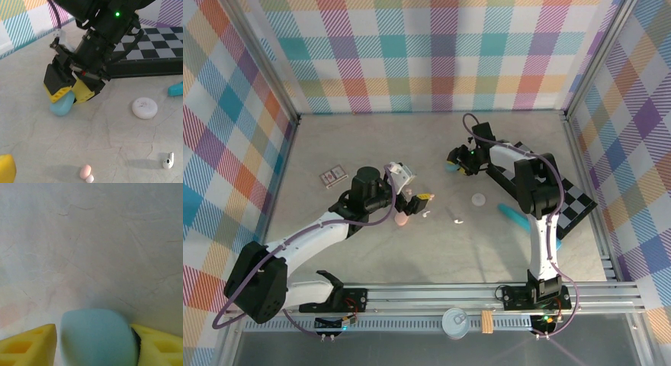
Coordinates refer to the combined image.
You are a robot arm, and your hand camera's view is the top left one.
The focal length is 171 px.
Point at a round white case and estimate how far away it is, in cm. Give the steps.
Position in the image: (144, 108)
Edges: (132, 108), (157, 108)
Span in the image = 157 − 132 = 25 px
True span ≈ 5.0 cm
Distance from the camera = focal length × true span / span in the image = 171 × 5.0 / 25 = 34.2 cm
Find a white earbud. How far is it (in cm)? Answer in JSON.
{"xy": [168, 161], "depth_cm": 27.3}
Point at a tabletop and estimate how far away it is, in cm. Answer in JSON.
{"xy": [28, 138], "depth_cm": 31.0}
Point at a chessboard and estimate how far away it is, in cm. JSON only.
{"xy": [171, 43], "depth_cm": 45.3}
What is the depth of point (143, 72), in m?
0.416
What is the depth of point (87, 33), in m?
0.283
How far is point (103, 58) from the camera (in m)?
0.291
